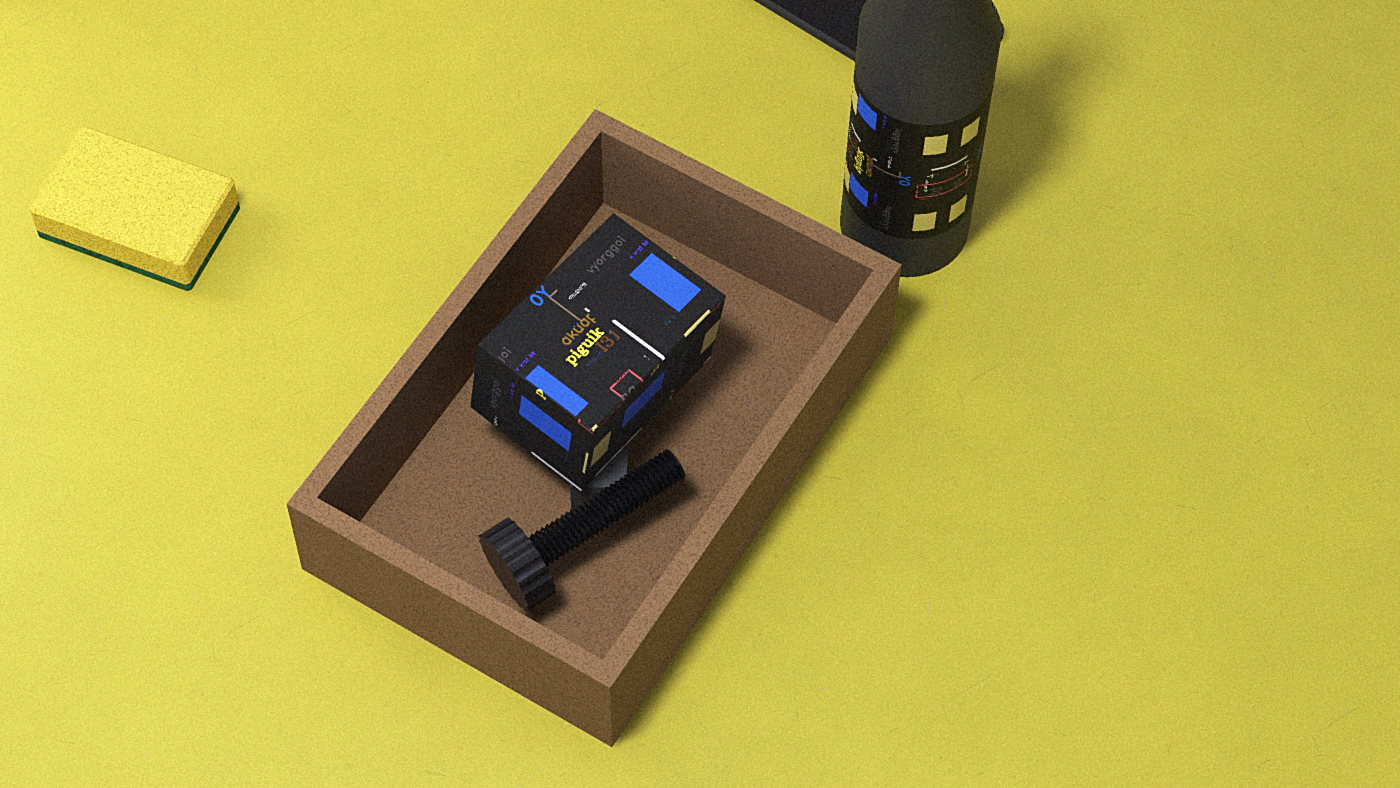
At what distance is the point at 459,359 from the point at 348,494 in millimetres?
106

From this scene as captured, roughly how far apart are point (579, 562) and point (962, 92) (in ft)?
1.074

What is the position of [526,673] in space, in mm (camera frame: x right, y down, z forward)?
(-91, 146, 1487)

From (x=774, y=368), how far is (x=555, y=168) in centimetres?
16.8

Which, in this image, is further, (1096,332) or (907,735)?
(1096,332)

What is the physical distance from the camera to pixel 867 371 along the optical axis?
1.620m

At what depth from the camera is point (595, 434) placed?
1.488 m

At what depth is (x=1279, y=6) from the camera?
5.768 feet

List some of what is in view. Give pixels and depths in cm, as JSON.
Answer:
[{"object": "bolt", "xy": [571, 529], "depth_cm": 151.8}]

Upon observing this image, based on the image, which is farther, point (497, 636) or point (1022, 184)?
point (1022, 184)

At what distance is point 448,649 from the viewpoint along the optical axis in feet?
4.998

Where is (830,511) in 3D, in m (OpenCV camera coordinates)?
(0.072, 0.065, 1.575)

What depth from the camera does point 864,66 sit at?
151.7 cm

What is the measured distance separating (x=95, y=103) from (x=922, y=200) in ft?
1.662

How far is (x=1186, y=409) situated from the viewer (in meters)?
1.611

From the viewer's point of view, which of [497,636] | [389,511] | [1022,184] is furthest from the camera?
[1022,184]

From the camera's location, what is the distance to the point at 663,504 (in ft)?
5.159

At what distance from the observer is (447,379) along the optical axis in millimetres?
1581
